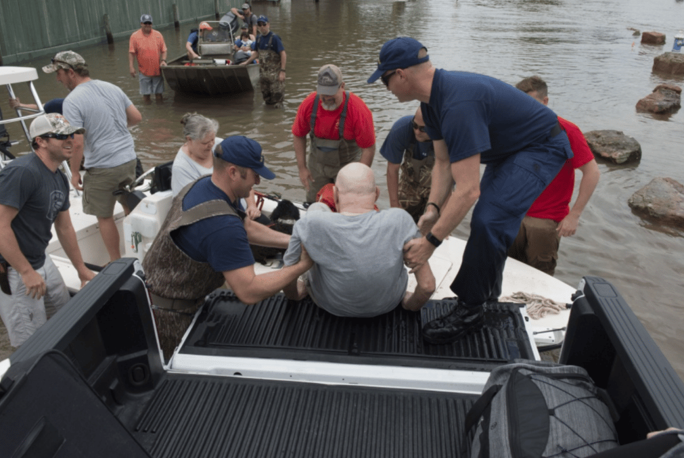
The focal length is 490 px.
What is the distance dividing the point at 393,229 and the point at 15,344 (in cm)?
283

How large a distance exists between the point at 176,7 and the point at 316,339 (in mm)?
25402

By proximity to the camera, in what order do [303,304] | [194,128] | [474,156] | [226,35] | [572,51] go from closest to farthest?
[474,156], [303,304], [194,128], [226,35], [572,51]

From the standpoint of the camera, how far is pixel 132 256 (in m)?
4.34

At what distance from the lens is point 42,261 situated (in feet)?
10.9

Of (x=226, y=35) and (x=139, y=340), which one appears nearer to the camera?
(x=139, y=340)

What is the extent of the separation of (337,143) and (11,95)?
127 inches

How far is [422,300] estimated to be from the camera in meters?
2.60

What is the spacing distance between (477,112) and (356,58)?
16.5 meters

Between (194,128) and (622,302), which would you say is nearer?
(622,302)

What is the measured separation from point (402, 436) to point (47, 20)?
60.4 ft

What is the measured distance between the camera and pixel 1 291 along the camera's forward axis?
3276 millimetres

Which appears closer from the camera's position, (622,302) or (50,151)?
(622,302)

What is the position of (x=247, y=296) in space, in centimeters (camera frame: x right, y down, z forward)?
(-46, 33, 241)

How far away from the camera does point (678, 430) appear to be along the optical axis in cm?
119

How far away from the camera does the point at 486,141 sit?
2229 millimetres

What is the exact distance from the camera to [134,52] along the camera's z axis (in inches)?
398

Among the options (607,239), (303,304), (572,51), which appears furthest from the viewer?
(572,51)

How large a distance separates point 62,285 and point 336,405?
245 cm

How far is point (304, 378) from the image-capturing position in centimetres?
228

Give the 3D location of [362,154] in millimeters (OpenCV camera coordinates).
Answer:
(205, -749, 4925)

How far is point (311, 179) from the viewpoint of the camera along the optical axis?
5.33m

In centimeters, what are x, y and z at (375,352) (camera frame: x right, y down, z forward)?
(17, 61, 240)
